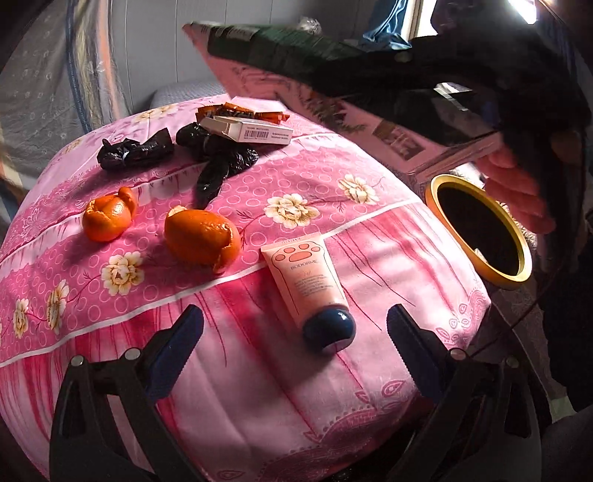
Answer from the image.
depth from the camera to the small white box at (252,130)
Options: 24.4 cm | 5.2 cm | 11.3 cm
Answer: 24.4 cm
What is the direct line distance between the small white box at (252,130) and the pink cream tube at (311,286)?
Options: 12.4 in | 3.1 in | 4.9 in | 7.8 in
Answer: 7.8 in
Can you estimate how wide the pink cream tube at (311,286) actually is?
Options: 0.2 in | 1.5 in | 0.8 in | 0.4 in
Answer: 1.5 in
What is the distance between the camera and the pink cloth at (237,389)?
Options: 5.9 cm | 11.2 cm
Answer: 11.2 cm
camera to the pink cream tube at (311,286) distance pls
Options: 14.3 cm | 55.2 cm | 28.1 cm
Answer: 14.3 cm
